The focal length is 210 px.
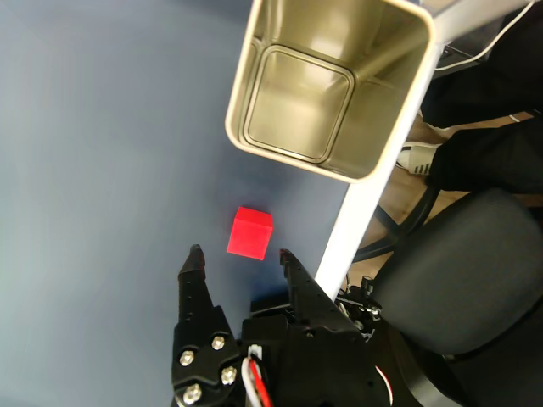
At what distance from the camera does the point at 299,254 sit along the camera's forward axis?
0.215 m

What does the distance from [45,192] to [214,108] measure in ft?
0.580

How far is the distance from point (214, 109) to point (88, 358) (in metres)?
0.304

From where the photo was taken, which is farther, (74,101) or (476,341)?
(476,341)

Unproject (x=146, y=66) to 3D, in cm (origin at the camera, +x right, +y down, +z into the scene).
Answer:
(-9.9, -11.4, 17.3)

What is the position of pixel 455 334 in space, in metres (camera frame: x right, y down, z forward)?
(0.425, 0.294, 0.462)

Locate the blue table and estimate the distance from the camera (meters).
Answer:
[93, 153], 0.187 meters

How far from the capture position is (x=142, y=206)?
199mm

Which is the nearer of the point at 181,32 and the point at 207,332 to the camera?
the point at 207,332

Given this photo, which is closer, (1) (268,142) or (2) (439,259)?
(1) (268,142)

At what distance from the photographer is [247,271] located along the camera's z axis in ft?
0.721

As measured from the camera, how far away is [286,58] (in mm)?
168

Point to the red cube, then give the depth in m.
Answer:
(250,232), 0.171 m

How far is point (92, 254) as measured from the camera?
0.682 feet

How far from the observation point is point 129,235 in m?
0.205

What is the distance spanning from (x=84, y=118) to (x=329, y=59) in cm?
21.3

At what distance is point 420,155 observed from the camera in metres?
0.822

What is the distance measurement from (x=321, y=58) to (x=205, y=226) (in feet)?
0.584

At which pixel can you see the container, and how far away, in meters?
(331,84), 0.174 meters

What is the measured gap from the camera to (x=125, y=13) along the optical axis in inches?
6.46
